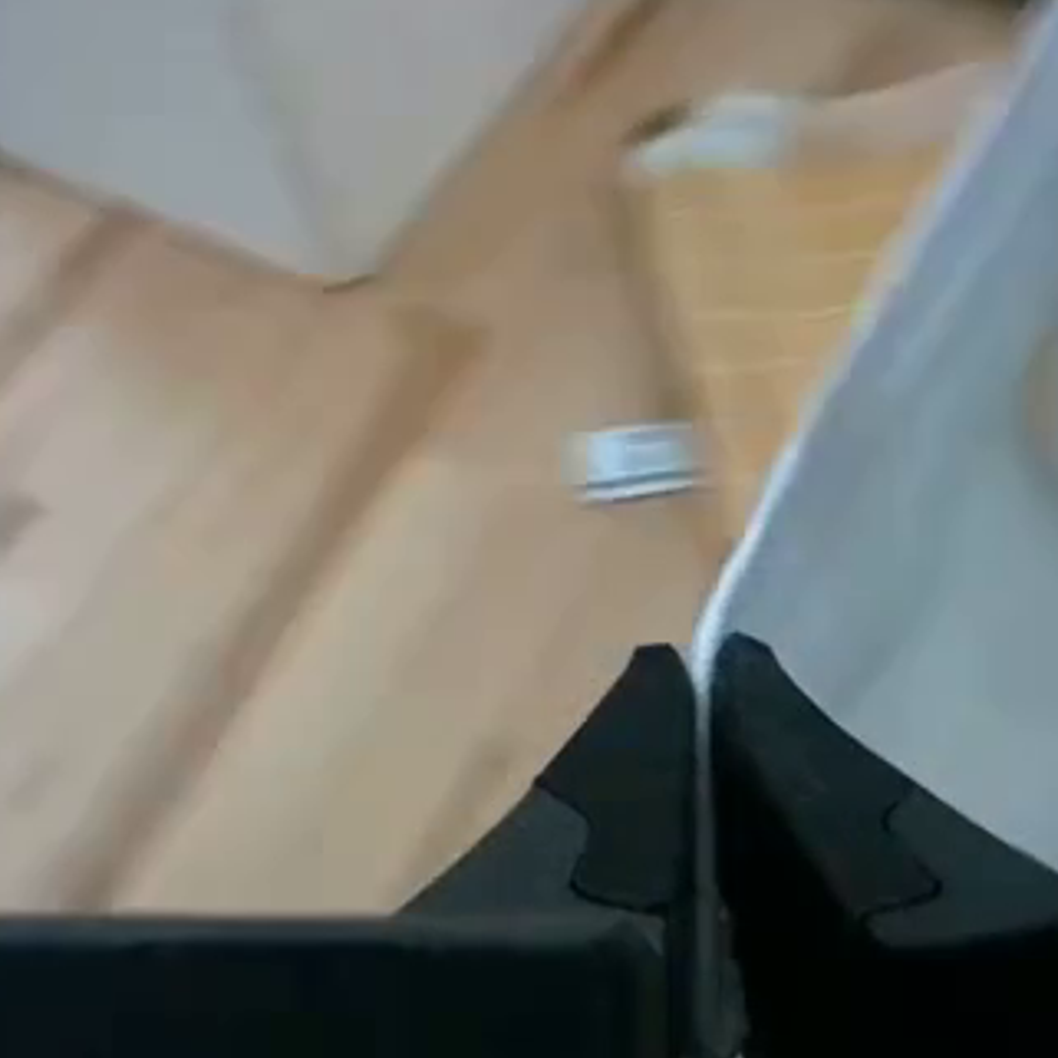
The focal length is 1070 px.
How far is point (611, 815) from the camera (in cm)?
6.9
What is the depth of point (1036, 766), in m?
0.397
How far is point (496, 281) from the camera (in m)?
0.536
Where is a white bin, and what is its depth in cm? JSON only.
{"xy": [291, 70], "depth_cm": 41.3}
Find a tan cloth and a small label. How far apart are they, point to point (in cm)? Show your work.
Tan cloth: at (802, 252), depth: about 50.5 cm
Small label: at (637, 456), depth: about 48.2 cm
Gap in the image plane: about 12.6 cm
Depth gap = 50.5 - 48.2 = 2.3 cm
Total distance = sqrt(gap in the image plane^2 + depth gap^2) = sqrt(12.6^2 + 2.3^2) = 12.8 cm
